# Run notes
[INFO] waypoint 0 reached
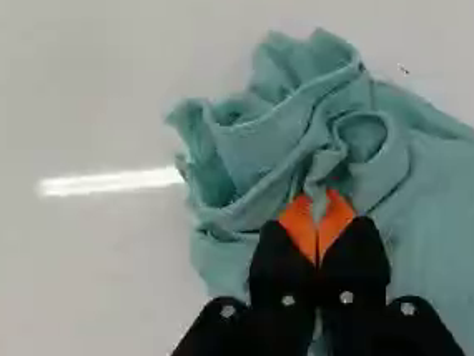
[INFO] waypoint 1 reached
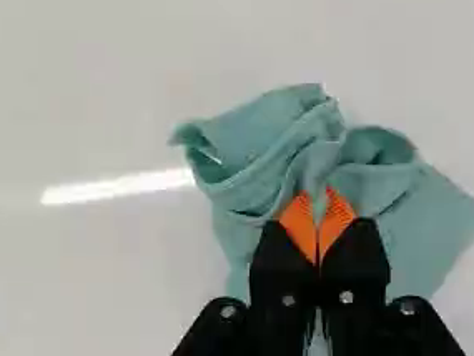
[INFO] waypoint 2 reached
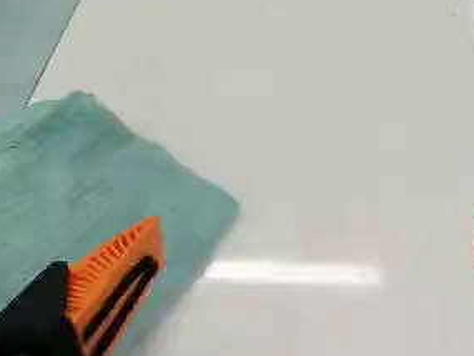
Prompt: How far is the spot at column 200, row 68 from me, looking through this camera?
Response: 15.6 inches

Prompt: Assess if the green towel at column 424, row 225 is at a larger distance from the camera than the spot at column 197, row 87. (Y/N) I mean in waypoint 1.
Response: N

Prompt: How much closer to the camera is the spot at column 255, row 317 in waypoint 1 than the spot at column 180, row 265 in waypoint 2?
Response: 6.7 inches

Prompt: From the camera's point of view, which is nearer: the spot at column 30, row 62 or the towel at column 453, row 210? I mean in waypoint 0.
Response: the towel at column 453, row 210

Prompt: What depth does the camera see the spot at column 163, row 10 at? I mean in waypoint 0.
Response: 10.2 inches

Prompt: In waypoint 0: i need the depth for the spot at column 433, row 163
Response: 7.6 inches

